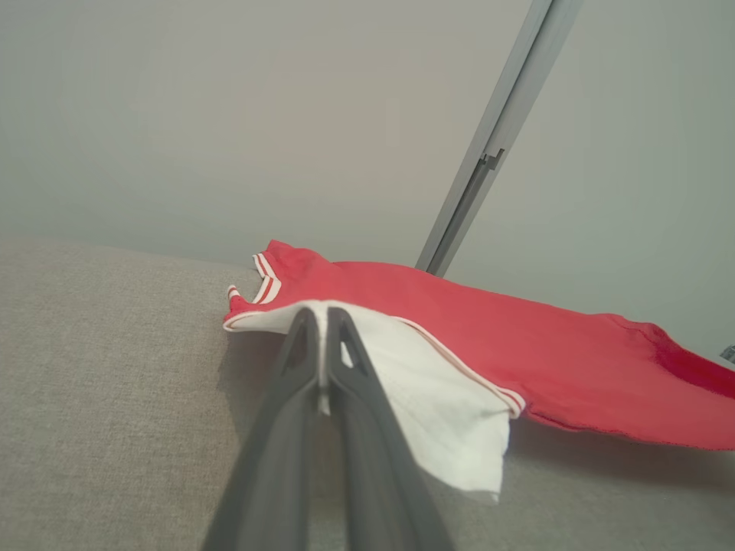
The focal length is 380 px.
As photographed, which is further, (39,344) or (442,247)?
(442,247)

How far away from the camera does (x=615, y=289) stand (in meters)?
0.864

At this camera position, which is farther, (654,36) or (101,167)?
(654,36)

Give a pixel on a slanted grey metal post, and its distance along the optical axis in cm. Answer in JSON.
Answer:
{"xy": [490, 154], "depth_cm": 64.8}

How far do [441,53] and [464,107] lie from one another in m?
0.085

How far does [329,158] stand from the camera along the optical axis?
57.1 cm

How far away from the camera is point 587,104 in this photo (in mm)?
637

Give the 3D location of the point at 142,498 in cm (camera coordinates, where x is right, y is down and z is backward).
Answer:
(-9.1, 9.1, -13.7)

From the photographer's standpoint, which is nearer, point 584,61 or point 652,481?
point 652,481

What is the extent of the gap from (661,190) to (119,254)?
899 mm

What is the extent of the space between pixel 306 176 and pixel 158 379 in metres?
0.439

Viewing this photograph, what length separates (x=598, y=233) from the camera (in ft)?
2.538

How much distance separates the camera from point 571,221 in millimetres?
747

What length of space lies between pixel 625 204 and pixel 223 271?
76.3 cm

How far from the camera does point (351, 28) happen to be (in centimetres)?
49.7

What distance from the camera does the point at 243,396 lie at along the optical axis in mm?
199

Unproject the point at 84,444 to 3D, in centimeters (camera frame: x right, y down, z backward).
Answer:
(-12.4, 7.4, -14.7)

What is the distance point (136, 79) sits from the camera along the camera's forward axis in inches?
17.80
